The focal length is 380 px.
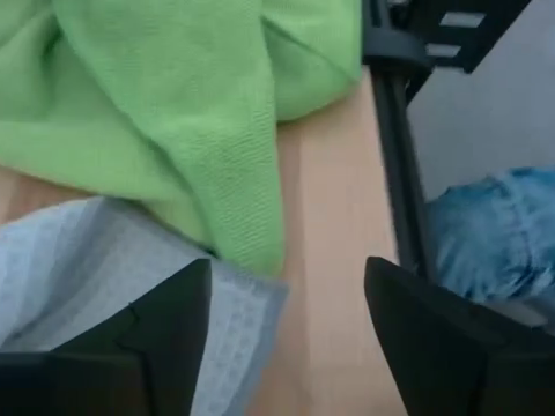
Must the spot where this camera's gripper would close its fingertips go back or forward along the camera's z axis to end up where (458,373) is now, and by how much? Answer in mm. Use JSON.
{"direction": "back", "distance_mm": 43}

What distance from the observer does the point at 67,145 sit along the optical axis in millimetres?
159

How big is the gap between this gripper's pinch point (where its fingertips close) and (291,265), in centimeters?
6.3

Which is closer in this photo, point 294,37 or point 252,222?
point 252,222

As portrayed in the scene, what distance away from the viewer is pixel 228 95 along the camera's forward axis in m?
0.165

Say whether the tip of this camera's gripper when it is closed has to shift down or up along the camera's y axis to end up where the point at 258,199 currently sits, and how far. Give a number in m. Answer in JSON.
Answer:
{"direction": "up", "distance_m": 0.023}

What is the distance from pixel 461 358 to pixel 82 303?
0.453ft

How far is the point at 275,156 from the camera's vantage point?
162mm

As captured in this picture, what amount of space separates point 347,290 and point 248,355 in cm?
5.5

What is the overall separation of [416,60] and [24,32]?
0.220 meters

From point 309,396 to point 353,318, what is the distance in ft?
0.122

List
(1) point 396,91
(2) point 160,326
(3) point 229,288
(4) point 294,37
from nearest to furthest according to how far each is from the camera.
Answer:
(2) point 160,326 → (3) point 229,288 → (4) point 294,37 → (1) point 396,91

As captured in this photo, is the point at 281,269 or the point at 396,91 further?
the point at 396,91

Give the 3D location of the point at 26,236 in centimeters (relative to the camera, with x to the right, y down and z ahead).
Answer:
(-9.4, 1.1, 13.4)

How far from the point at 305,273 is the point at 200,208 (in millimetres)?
56

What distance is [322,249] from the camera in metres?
0.177

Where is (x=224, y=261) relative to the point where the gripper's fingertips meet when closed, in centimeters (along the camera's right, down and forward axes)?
(-2.5, 0.2, 4.1)

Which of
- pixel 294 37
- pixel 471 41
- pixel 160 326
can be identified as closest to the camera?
pixel 160 326

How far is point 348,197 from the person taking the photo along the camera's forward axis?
0.191 meters

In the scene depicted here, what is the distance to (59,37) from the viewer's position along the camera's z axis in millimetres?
189

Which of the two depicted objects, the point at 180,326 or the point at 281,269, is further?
the point at 281,269

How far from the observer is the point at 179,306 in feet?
0.242

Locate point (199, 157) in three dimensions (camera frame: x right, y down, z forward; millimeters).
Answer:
(-32, -20, 151)

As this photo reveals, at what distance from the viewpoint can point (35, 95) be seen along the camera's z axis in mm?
178

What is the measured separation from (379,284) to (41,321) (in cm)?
12.1

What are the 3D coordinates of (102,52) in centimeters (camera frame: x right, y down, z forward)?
(-8.7, -7.7, 18.0)

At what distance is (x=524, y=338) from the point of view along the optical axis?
0.210 ft
